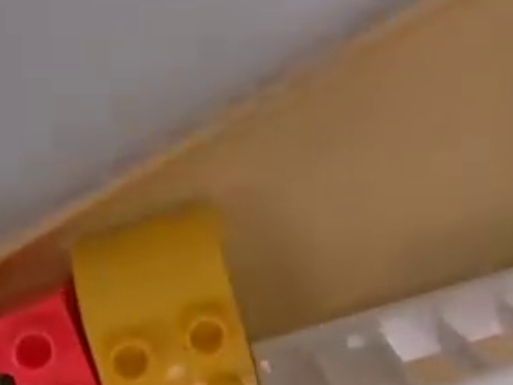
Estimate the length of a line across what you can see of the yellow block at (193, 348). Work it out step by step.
Real size ~ 3.1 cm
Opposite edges: (99, 372), (245, 335)
Size in the image = sqrt((245 - 99)**2 + (372 - 335)**2) = 151 px
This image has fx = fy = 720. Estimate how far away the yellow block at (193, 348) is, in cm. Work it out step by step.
Depth = focal length * real size / size in the image = 720 * 3.1 / 151 = 14.8 cm
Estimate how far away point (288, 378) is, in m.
0.16
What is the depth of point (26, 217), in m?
0.17
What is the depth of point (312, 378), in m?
0.16
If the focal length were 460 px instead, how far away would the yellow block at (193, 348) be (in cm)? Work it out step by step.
Depth = focal length * real size / size in the image = 460 * 3.1 / 151 = 9.4 cm
